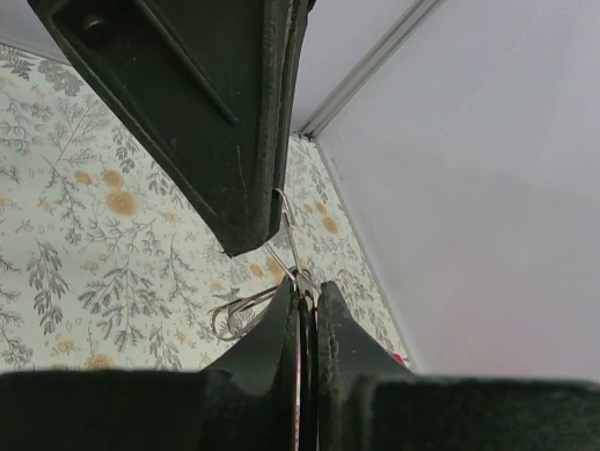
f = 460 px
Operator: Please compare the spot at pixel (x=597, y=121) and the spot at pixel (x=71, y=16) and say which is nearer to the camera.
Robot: the spot at pixel (x=71, y=16)
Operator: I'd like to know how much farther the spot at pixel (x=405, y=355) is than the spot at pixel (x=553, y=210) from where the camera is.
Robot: about 0.123 meters
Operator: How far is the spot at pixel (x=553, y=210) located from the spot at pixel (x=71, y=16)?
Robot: about 0.707 meters
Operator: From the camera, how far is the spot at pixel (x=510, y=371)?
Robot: about 0.692 meters
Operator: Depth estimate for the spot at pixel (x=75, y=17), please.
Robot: about 0.120 meters
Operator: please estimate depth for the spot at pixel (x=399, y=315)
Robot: about 0.848 meters
